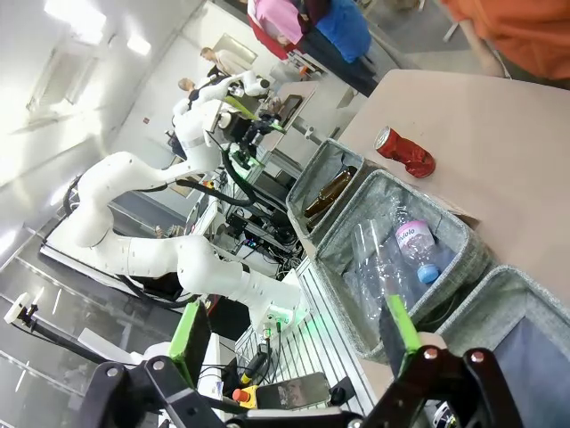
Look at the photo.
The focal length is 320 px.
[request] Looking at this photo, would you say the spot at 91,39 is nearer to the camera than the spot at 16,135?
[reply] No.
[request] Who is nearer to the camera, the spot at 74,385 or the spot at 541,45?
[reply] The spot at 541,45.
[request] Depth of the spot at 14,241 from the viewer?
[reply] 8.7 ft.
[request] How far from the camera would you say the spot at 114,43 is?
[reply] 9.2 ft.
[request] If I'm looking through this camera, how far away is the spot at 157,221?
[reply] 17.1 ft.
